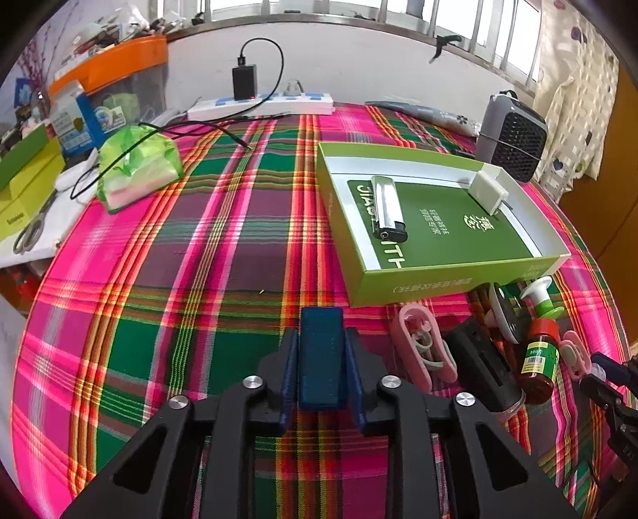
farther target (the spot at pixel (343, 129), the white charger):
spot at pixel (343, 129)
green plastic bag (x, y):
(135, 170)
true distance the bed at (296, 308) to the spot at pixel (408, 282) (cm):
bed not visible
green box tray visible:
YES
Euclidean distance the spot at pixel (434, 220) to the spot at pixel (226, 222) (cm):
17.4
